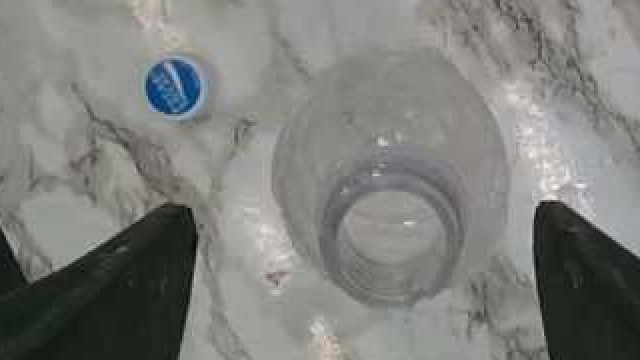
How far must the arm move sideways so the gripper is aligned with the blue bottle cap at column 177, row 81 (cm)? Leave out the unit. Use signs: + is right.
-8.9
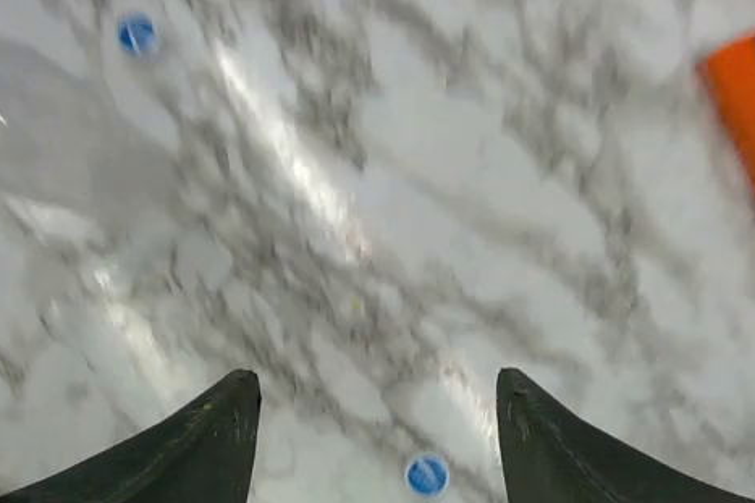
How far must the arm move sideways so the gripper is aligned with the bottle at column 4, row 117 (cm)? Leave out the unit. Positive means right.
-25.8
